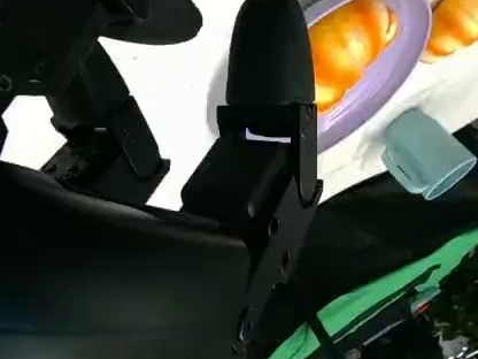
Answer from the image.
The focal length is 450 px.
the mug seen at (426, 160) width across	11 cm
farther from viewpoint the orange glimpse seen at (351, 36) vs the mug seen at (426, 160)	the mug
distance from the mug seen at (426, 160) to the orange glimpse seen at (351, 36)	28 cm
